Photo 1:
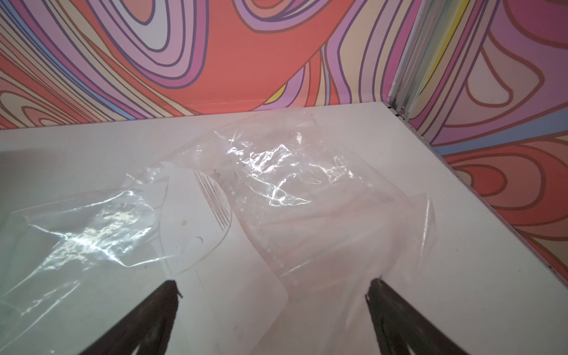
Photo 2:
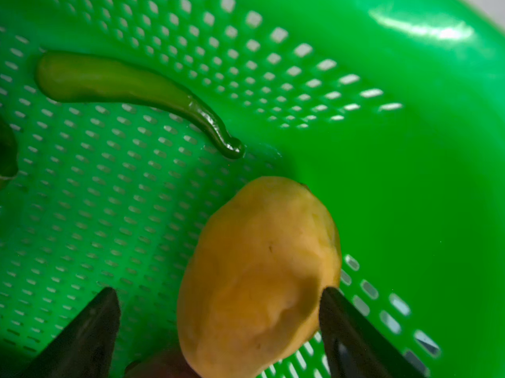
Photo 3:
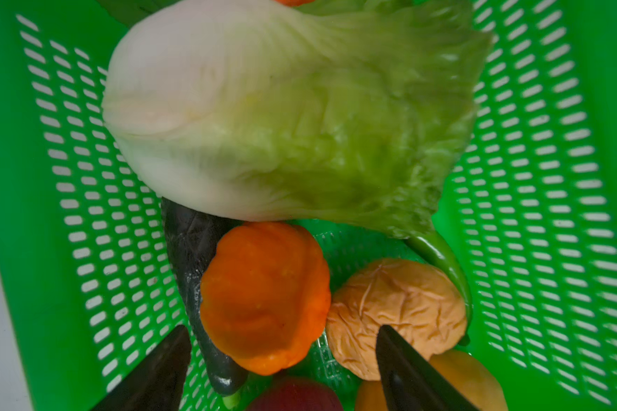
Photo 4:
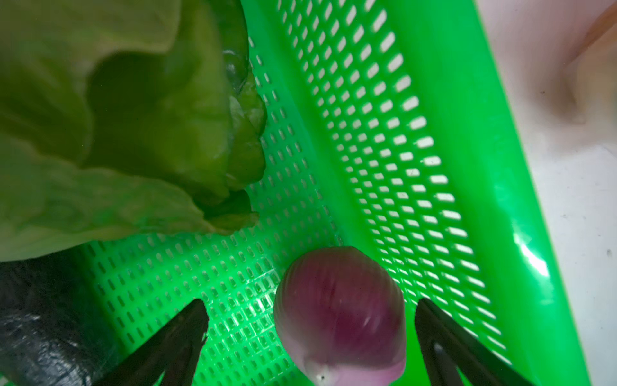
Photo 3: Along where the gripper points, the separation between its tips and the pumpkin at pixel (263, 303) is 2.3 cm.
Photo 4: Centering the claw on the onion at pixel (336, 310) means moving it 1.2 cm to the right and 0.3 cm up.
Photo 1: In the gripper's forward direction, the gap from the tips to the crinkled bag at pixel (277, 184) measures 15.7 cm.
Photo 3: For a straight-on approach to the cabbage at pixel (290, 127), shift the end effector 0.4 cm to the right and 7.3 cm up.
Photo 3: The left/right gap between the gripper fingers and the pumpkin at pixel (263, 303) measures 0.8 cm to the left.
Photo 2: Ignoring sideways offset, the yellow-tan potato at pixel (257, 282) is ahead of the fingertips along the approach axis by 0.6 cm.
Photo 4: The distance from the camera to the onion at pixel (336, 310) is 9.3 cm.
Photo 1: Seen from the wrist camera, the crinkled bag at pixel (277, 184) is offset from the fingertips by 0.8 cm to the right.
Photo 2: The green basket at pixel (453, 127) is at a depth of 6.3 cm.
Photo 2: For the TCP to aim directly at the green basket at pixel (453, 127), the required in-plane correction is 5.7 cm to the right and 6.5 cm up.
